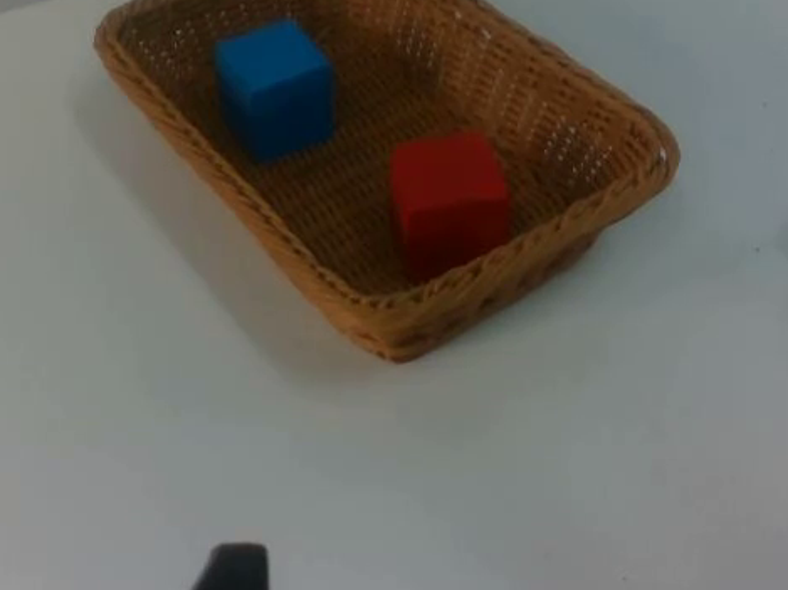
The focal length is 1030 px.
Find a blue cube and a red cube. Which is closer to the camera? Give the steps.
Blue cube: pixel (276, 79), depth ≈ 55.0 cm
Red cube: pixel (447, 184), depth ≈ 48.5 cm
Comparison: 48.5 < 55.0
Closer to the camera: red cube
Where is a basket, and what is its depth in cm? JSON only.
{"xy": [429, 63], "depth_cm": 61.0}
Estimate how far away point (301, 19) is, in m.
0.653
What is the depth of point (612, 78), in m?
0.630
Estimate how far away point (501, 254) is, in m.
0.453
